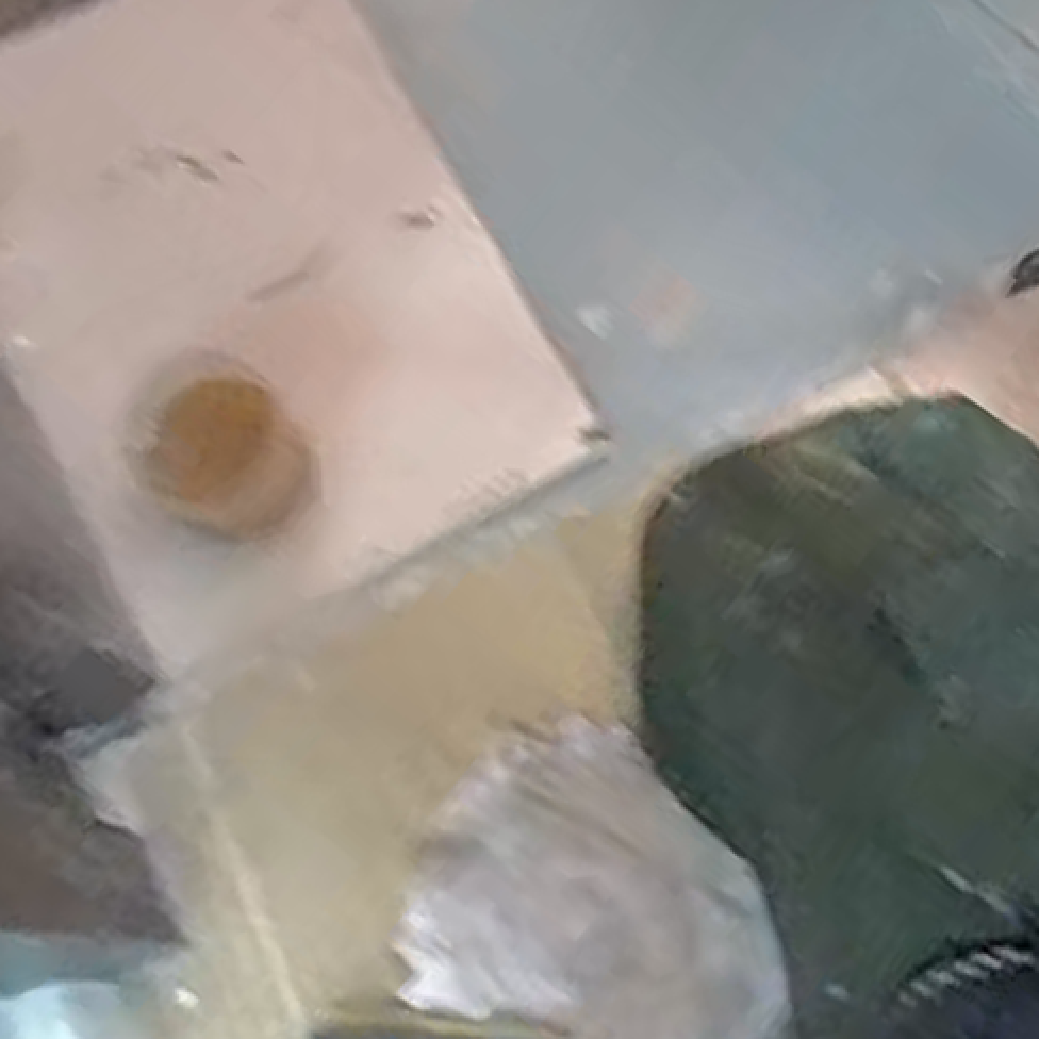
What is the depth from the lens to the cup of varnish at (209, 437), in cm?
77.7
